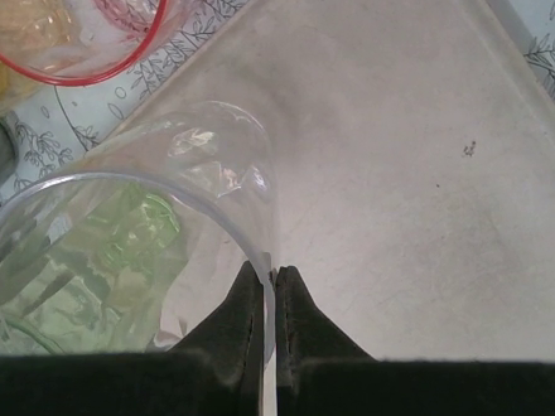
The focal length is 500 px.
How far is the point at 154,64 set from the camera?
0.874 feet

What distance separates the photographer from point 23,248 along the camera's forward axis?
0.15 meters

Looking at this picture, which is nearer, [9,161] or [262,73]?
[262,73]

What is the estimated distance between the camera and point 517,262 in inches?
10.99

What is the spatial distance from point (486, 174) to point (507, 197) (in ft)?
0.06

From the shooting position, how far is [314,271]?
299 millimetres

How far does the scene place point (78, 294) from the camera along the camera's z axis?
0.17m

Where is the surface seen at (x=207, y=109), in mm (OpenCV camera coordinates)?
(-37, -52, 264)

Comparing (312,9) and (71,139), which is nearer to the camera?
(312,9)

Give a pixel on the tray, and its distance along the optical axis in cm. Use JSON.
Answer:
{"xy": [430, 161], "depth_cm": 26.4}

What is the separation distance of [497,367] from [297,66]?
0.23 m

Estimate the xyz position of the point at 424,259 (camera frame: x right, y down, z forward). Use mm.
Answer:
(85, 30, 286)

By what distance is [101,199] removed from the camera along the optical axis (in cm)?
18.3

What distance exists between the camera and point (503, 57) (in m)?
0.24

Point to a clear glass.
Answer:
[126, 237]

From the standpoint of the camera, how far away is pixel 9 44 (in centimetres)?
19.1

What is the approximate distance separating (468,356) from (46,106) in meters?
0.29
